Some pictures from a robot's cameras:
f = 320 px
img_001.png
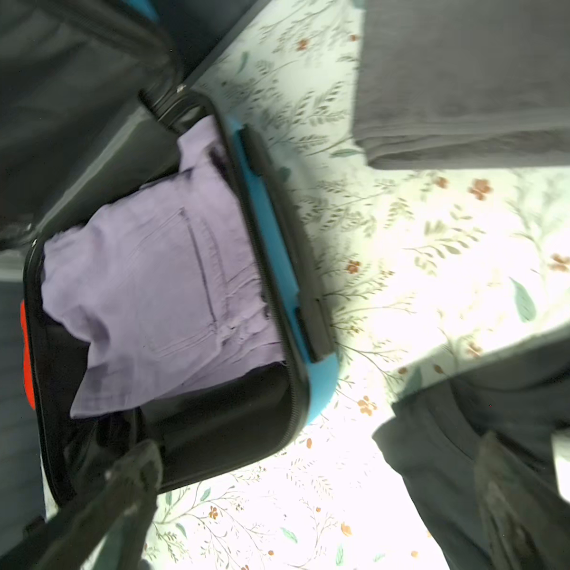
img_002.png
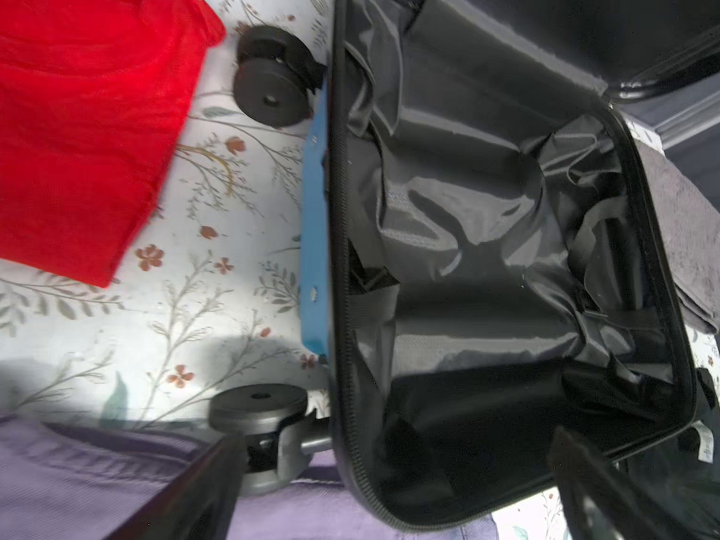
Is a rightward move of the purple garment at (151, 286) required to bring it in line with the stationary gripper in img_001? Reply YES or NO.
YES
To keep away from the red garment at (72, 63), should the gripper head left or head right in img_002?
right
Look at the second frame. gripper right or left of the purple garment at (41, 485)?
right
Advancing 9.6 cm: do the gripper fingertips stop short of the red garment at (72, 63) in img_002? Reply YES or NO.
YES
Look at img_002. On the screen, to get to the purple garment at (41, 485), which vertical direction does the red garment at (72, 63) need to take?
down
